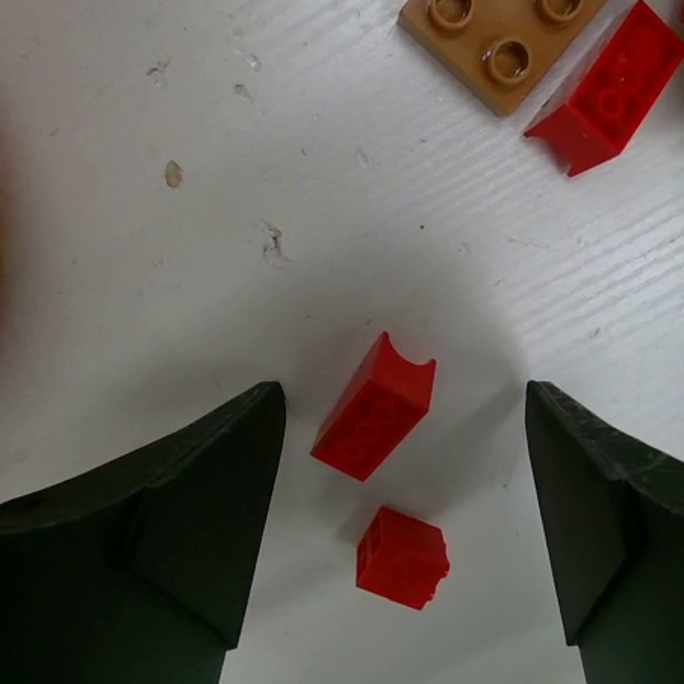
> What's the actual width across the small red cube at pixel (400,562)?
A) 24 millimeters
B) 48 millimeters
A) 24 millimeters
